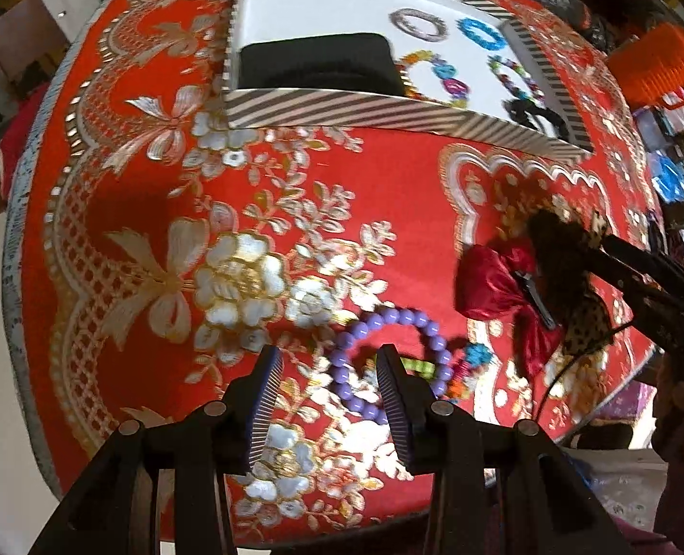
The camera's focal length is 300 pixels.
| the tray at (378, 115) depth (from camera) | 16cm. |
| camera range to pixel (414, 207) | 18cm. |
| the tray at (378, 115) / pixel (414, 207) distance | 6cm. |
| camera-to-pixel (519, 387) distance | 18cm. |
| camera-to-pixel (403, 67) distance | 19cm. |
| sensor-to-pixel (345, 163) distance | 17cm. |
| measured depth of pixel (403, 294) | 17cm. |
